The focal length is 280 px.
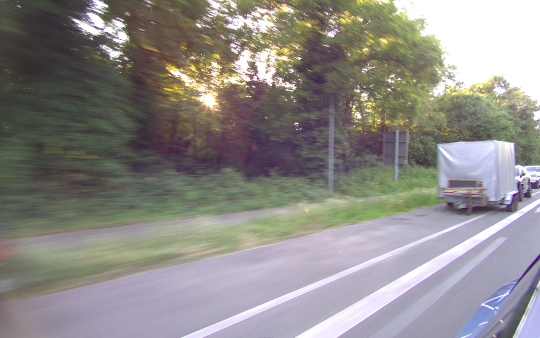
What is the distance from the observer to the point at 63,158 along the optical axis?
8.23 meters

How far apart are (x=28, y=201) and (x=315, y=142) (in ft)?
39.8

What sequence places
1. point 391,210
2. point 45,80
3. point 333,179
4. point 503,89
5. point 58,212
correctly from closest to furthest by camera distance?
point 58,212 < point 45,80 < point 391,210 < point 333,179 < point 503,89

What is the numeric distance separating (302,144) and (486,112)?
2959 cm

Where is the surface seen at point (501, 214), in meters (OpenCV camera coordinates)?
(7.64, 1.53, 9.09)

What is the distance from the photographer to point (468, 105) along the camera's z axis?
105 feet

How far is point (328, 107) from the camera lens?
14512 millimetres

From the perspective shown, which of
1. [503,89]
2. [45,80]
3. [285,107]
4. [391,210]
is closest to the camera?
[45,80]

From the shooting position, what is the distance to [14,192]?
7.18 metres

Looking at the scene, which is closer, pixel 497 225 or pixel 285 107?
pixel 497 225

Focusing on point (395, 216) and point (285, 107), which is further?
point (285, 107)

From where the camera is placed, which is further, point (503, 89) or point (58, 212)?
point (503, 89)

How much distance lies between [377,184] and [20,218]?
1757 cm

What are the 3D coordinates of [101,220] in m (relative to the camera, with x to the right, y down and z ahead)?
(-4.61, 1.46, 7.78)

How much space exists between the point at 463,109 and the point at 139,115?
116 ft

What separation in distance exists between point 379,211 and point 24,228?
32.4ft

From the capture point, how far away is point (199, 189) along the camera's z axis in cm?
1105

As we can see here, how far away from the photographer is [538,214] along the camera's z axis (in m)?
9.01

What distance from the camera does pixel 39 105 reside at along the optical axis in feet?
25.8

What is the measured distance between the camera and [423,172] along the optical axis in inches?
943

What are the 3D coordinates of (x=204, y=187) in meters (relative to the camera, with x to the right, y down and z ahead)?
(-2.52, 0.85, 11.28)

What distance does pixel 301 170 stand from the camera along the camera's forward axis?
1616 centimetres

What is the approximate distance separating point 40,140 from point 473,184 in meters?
13.6
